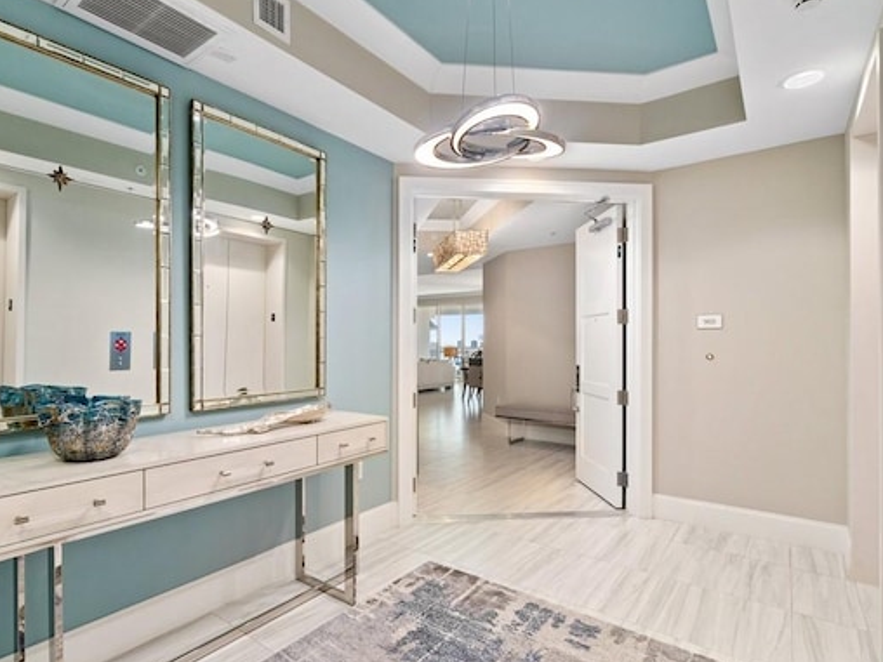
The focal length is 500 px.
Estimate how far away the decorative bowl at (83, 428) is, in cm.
171.9
